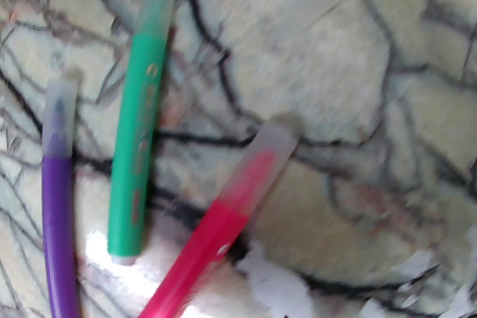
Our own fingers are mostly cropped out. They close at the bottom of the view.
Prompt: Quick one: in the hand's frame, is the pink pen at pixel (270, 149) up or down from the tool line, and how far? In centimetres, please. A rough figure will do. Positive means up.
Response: 3

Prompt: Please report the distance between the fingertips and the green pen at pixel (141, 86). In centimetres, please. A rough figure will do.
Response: 9

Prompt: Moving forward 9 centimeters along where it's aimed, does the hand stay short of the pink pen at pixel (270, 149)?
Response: No.

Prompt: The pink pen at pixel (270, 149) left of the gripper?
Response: No.

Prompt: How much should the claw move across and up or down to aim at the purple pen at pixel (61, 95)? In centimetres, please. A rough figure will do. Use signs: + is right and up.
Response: [-8, 5]

